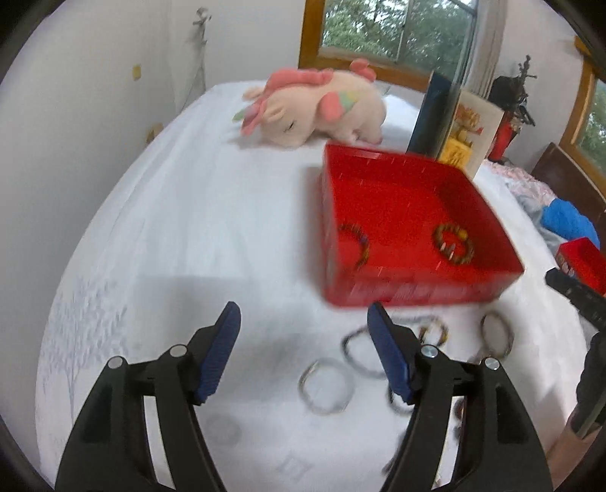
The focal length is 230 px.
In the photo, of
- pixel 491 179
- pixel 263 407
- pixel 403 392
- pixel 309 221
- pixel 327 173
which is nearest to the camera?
pixel 403 392

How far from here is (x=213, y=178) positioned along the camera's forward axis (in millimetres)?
351

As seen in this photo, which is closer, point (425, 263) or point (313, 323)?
point (313, 323)

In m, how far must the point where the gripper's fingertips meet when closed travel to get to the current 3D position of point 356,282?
0.070

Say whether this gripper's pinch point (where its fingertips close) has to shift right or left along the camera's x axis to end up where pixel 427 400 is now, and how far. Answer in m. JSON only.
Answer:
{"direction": "right", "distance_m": 0.036}

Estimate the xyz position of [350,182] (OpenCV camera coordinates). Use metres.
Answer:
(0.076, -0.110, 0.366)

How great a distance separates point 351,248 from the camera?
0.903 feet

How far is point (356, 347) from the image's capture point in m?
0.200

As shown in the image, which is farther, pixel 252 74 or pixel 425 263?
pixel 252 74

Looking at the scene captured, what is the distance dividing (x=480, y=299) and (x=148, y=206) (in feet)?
1.602

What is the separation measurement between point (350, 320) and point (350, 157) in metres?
0.242

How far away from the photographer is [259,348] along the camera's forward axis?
195 mm

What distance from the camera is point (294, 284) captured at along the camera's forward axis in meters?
0.240

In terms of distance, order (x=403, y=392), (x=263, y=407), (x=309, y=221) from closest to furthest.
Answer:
(x=403, y=392) < (x=263, y=407) < (x=309, y=221)

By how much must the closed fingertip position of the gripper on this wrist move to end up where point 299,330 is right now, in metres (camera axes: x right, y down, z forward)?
(-0.004, 0.041, 0.078)

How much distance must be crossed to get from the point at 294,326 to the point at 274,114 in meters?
0.319

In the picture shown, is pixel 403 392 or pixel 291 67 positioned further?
pixel 291 67

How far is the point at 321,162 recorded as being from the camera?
39.7 centimetres

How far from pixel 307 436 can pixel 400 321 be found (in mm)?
146

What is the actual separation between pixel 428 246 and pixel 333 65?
5.790ft

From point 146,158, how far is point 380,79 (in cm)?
184.6

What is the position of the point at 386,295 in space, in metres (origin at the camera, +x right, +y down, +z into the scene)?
(0.075, 0.042, 0.202)

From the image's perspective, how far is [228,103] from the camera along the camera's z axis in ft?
2.087

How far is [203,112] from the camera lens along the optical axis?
58.1 centimetres

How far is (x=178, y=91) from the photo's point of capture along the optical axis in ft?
4.176

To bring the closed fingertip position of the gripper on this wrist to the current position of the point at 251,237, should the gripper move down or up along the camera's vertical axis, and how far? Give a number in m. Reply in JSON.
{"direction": "up", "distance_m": 0.049}

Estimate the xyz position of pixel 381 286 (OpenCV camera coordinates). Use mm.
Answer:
(66, 32, 189)
